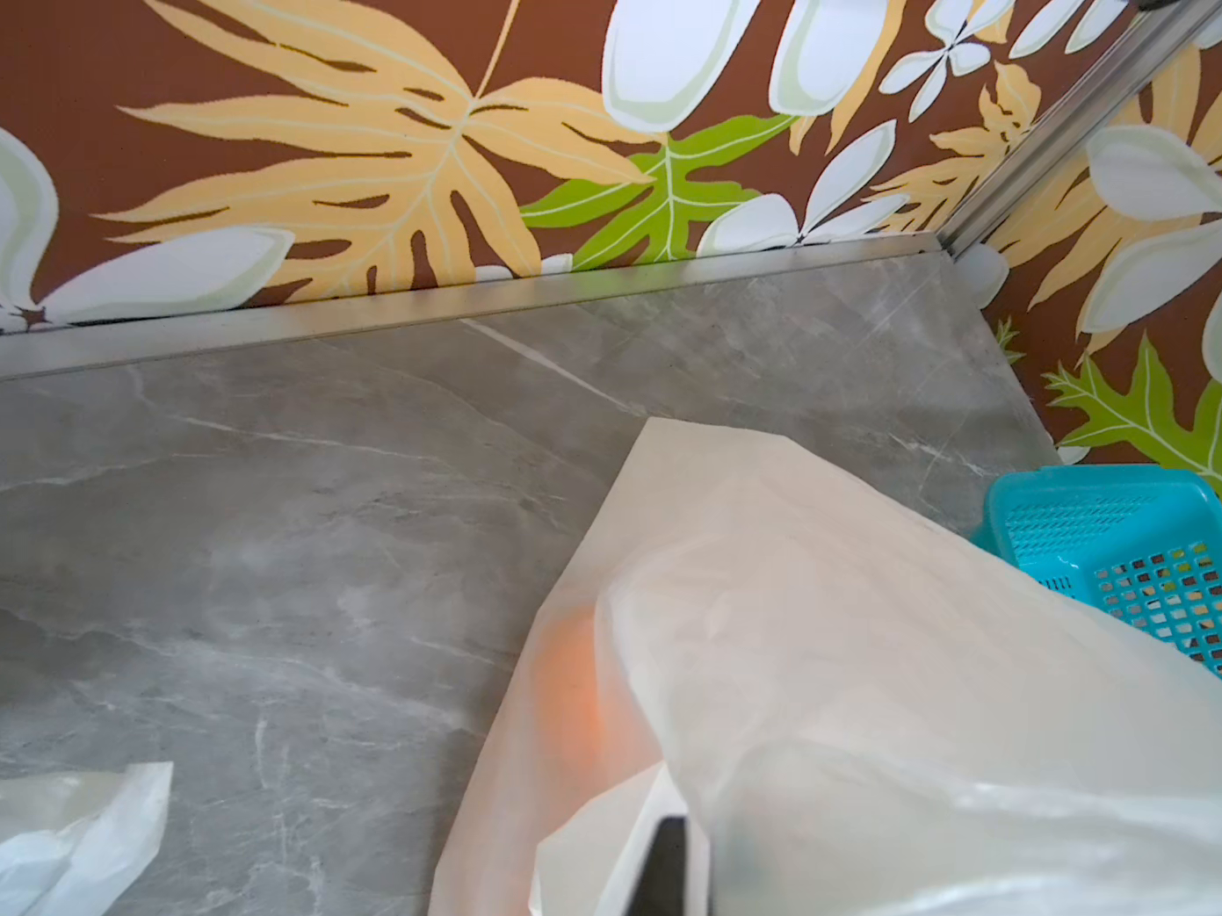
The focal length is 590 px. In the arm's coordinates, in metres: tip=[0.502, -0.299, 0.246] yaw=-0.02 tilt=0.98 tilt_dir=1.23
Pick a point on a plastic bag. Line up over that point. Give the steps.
Plastic bag: at (44, 880)
Going straight down, the gripper lands at: (501, 828)
Offset right in the image: about -0.116 m
Offset up in the image: about -0.006 m
Image right, in the arm's axes = (cos(yaw), sin(yaw)) = (cos(-0.02), sin(-0.02)) = (1.000, -0.020)
Image up, in the arm's axes = (-sin(yaw), cos(yaw)) = (0.020, 1.000)
Move = offset right * image right + offset up * image up = -0.116 * (1.000, -0.020) + (-0.006) * (0.020, 1.000) = (-0.116, -0.004) m
Goal = tip + move = (0.502, -0.299) + (-0.116, -0.004) = (0.386, -0.303) m
Distance to move = sqrt((-0.116)^2 + (-0.004)^2) = 0.116 m
Lined up before moving (within 0.02 m)? 0.116 >= 0.02, so no
